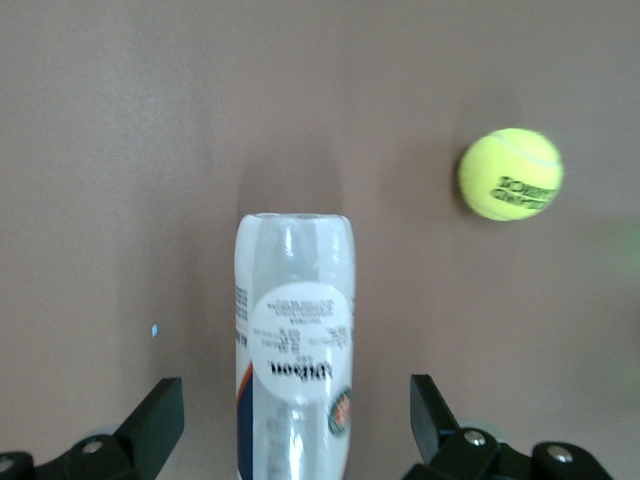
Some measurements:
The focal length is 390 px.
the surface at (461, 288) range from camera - 33 centimetres.
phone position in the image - Phone not visible.
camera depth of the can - 22 centimetres.
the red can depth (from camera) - Not visible.
